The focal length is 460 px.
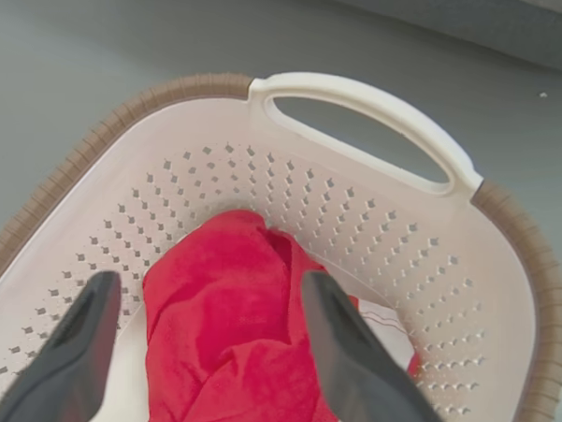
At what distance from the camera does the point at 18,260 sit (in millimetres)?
208

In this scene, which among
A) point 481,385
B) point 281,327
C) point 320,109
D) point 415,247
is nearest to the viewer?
point 481,385

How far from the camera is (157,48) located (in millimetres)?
466

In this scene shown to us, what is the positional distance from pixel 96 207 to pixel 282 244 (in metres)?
0.146

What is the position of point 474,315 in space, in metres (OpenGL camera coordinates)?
(0.099, -0.054, -0.248)

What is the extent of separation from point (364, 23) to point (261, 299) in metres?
0.301

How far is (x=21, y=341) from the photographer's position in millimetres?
239

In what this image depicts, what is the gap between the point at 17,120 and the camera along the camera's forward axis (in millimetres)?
445

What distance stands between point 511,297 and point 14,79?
19.31 inches

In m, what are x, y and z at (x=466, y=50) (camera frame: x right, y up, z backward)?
(0.170, 0.149, -0.451)

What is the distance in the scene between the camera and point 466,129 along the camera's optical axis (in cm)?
42.8

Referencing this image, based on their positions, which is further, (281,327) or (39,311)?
(281,327)

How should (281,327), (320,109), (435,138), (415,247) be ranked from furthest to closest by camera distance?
(320,109), (281,327), (415,247), (435,138)

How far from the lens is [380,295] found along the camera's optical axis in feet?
1.085

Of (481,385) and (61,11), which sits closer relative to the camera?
(481,385)

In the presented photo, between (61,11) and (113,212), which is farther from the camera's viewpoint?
(61,11)

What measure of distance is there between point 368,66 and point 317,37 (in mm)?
60

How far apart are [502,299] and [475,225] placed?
0.037m

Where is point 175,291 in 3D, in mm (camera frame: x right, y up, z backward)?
(-75, -58, -318)

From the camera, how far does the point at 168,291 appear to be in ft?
1.040

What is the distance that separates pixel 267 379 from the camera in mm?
297

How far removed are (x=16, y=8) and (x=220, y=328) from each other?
0.435 metres

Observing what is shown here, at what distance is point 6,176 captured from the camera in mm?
427
